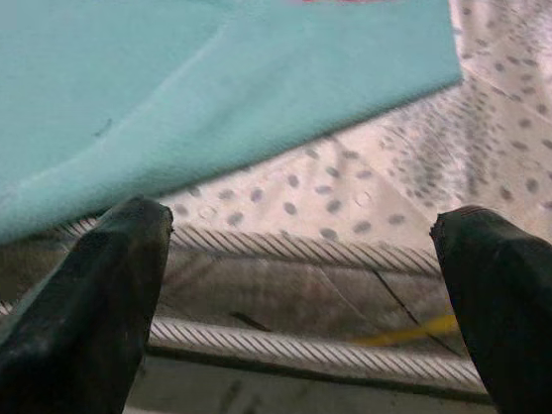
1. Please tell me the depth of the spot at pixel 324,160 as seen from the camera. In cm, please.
21.5 centimetres.
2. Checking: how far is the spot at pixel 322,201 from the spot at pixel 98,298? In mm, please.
150 millimetres.
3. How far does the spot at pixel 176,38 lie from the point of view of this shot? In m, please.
0.266 metres.
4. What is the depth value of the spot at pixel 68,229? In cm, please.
19.7 centimetres.
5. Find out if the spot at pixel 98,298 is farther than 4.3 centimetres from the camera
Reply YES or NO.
YES.
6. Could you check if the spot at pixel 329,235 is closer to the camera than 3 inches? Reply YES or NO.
NO.
